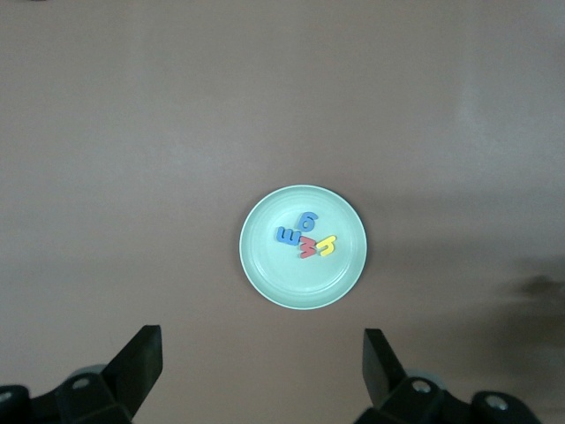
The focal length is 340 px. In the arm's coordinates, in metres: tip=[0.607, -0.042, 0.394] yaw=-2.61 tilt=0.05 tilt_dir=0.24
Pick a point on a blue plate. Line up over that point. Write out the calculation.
Blue plate: pixel (277, 233)
Where the gripper would land: (291, 236)
Offset right in the image ≈ -0.023 m
Offset up in the image ≈ 0.005 m
Image right, in the arm's axes = (cos(yaw), sin(yaw)) = (cos(-2.61), sin(-2.61)) = (-0.862, -0.507)
Image up, in the arm's axes = (-sin(yaw), cos(yaw)) = (0.507, -0.862)
Move = offset right × image right + offset up × image up = -0.023 × (-0.862, -0.507) + 0.005 × (0.507, -0.862) = (0.022, 0.007) m
Goal = tip + move = (0.607, -0.042) + (0.022, 0.007) = (0.629, -0.035) m
Length of the move = √(0.022² + 0.007²) = 0.023 m
Lined up already (within 0.02 m)? 0.023 ≥ 0.02, so no
